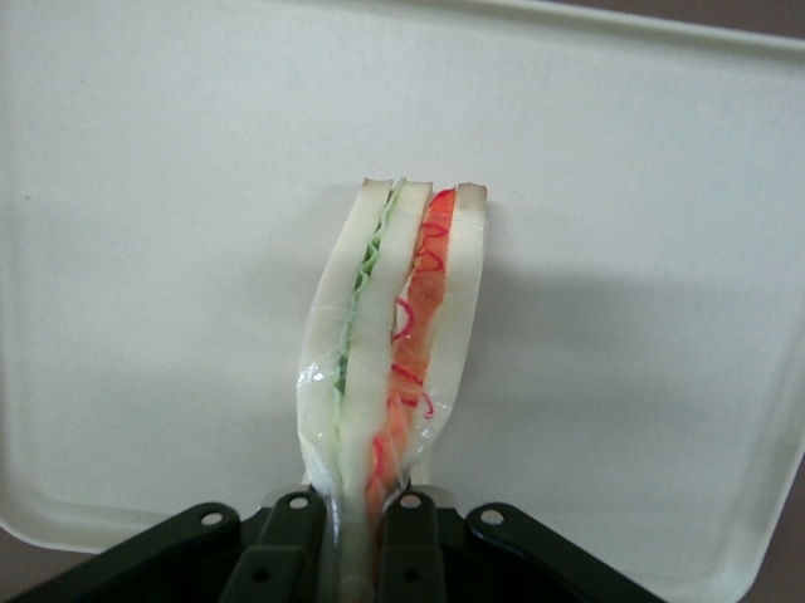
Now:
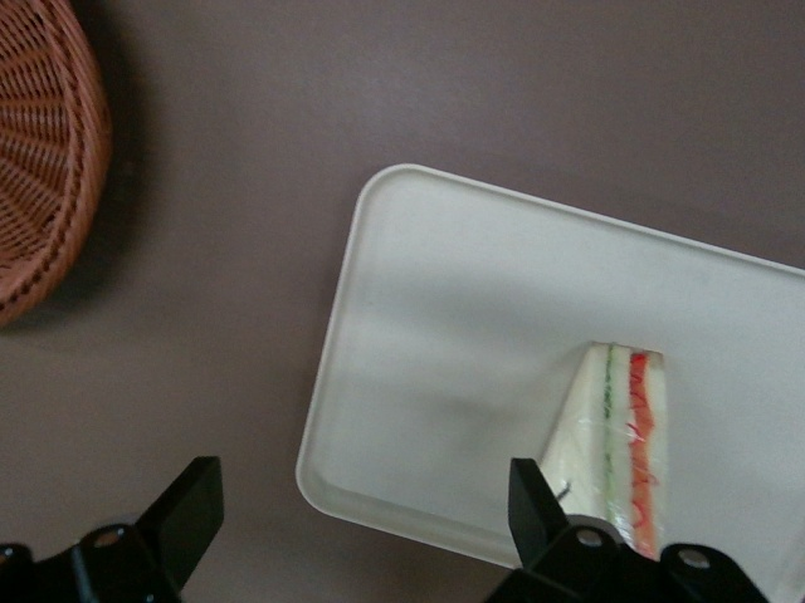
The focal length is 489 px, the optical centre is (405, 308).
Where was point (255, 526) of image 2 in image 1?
out of view
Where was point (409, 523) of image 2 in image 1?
hidden
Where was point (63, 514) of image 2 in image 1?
out of view
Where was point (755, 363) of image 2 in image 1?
[644, 208]
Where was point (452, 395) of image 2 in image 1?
[194, 330]
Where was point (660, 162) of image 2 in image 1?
out of view
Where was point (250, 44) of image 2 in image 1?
out of view
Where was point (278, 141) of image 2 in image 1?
out of view
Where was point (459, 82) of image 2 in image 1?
out of view
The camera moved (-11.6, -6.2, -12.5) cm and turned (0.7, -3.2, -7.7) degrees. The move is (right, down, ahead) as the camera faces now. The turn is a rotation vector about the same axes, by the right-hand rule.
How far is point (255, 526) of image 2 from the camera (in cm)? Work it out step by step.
In image 1: out of view, so can't triangulate
Estimated depth: about 39.3 cm
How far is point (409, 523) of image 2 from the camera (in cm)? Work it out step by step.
In image 1: hidden, so can't triangulate
Estimated depth: about 37.6 cm
